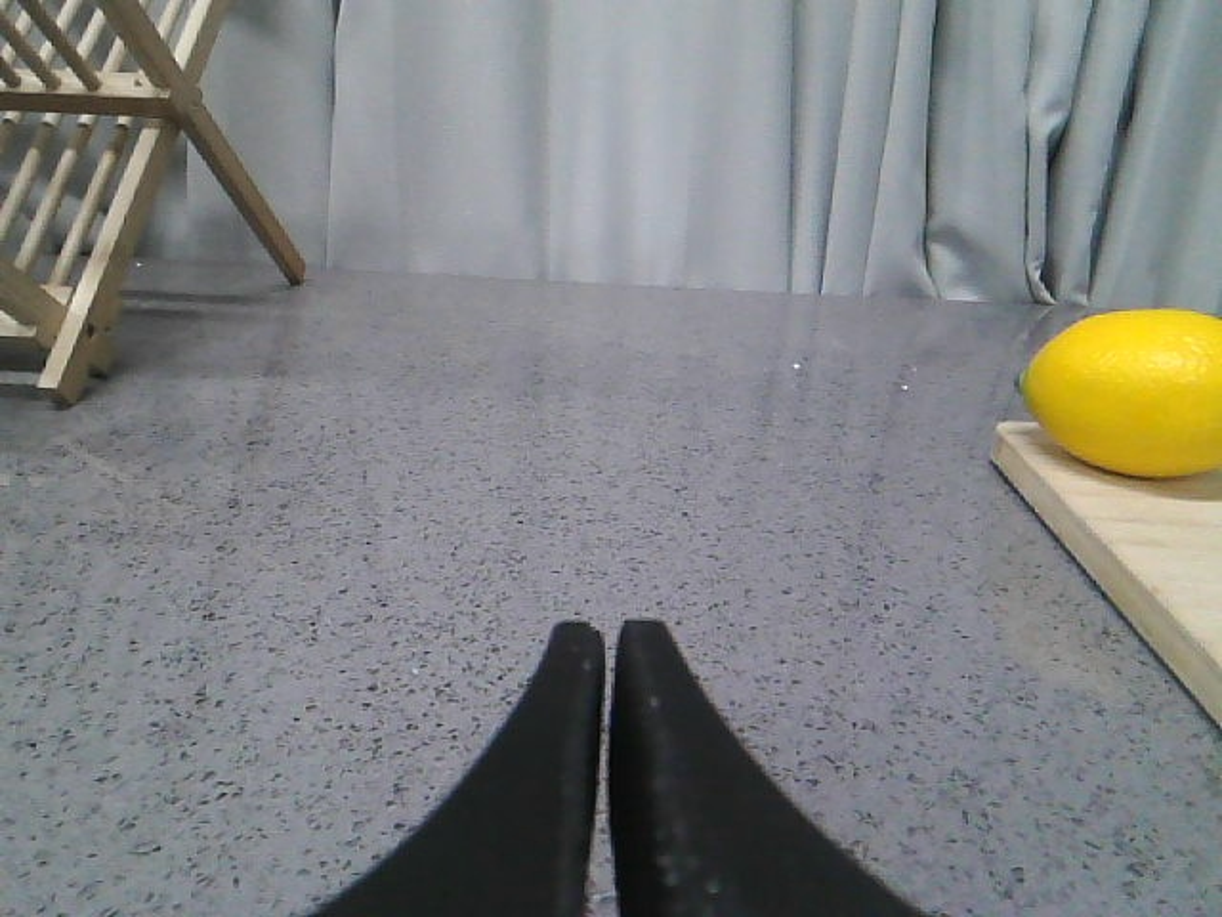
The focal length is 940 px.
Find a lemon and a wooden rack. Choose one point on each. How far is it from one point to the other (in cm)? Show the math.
Lemon: at (1127, 386), depth ≈ 35.6 cm
Wooden rack: at (100, 75), depth ≈ 54.9 cm
Gap in the image plane ≈ 52.3 cm
Depth gap = 54.9 - 35.6 = 19.3 cm
Total distance = sqrt(gap in the image plane^2 + depth gap^2) = sqrt(52.3^2 + 19.3^2) = 55.7 cm
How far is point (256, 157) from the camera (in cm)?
75.0
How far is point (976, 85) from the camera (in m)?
0.693
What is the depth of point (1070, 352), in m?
0.374
